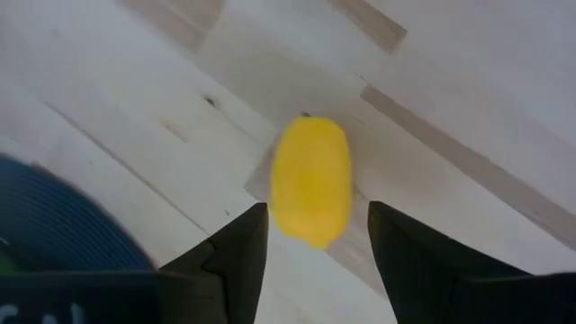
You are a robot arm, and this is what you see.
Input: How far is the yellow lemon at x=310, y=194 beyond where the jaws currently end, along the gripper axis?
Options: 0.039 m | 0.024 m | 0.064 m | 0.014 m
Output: 0.039 m
